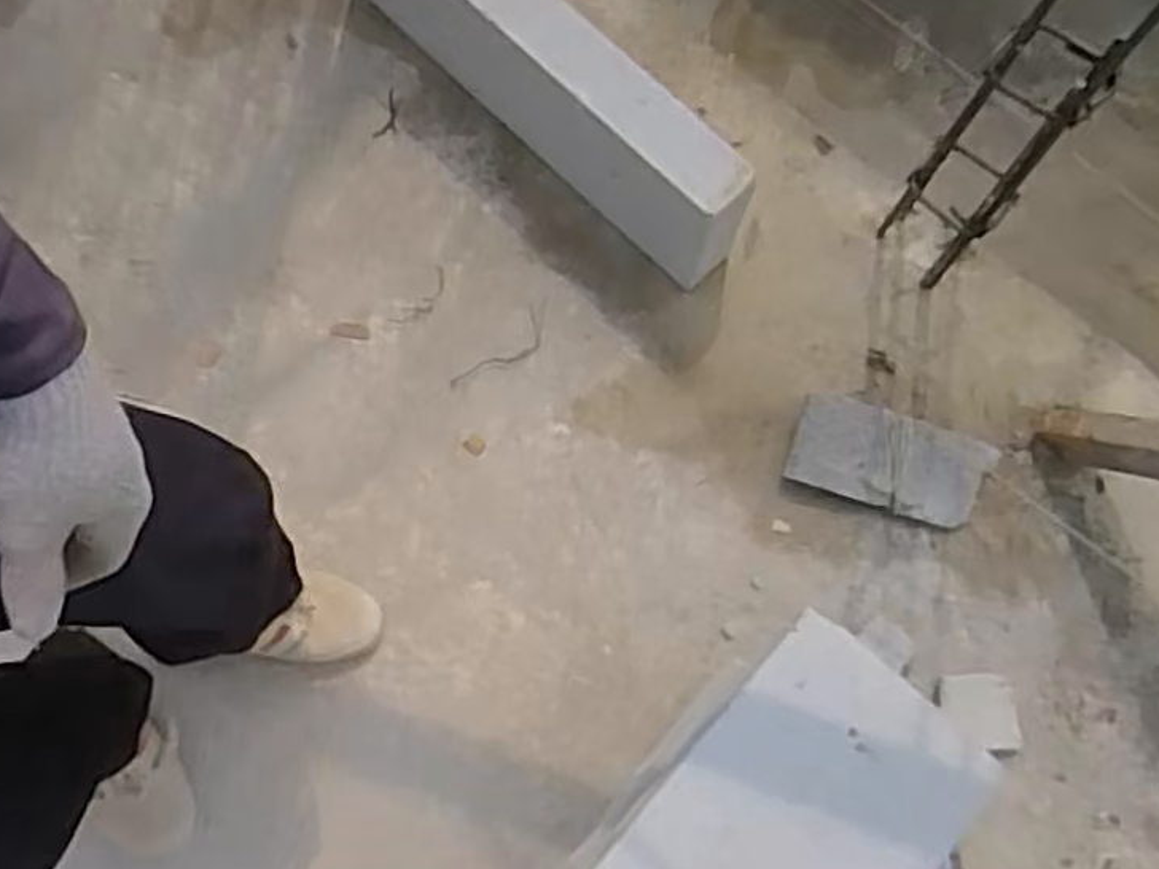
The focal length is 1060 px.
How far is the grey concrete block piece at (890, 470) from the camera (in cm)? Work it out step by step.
Edge pixels: (793, 430), (981, 488)
Real size ≈ 21.2 cm
Size in the image = √((981 − 793)² + (488 − 430)²) = 197 px
Distance = focal length × real size / size in the image = 1060 × 21.2 / 197 = 114.1 cm
